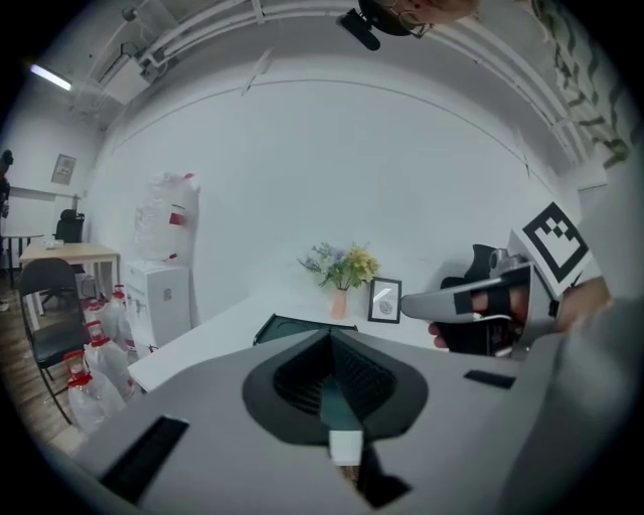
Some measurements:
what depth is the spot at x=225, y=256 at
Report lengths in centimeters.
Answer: 70.6 centimeters
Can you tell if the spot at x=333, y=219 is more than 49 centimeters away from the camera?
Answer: Yes
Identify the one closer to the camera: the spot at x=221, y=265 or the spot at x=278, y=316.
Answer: The spot at x=278, y=316
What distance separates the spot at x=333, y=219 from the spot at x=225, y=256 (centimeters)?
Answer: 58.1 centimeters
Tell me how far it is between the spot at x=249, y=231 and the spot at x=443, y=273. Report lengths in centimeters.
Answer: 102.6 centimeters
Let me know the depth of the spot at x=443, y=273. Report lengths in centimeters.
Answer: 68.4 centimeters
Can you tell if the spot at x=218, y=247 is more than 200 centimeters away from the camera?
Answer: No
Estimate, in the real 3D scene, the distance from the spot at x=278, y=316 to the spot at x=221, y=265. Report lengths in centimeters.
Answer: 51.9 centimeters
